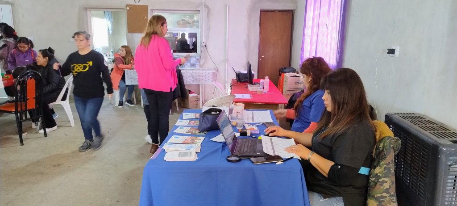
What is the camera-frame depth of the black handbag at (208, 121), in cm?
200.8
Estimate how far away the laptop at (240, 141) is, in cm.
173.7
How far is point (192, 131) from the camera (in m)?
2.027
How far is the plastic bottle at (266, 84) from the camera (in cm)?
375.6
